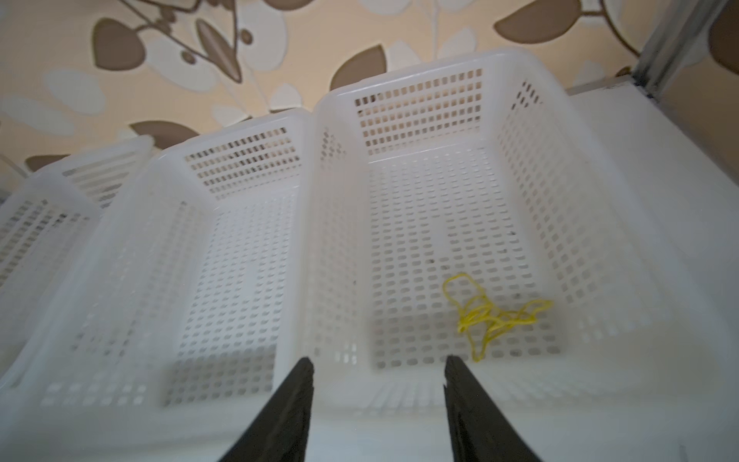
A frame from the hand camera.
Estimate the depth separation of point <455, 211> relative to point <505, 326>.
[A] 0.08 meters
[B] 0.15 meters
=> [A] 0.08 meters
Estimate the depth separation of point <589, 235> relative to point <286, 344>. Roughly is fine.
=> 0.03 meters
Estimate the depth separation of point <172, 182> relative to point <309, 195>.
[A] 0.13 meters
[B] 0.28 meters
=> [A] 0.13 meters
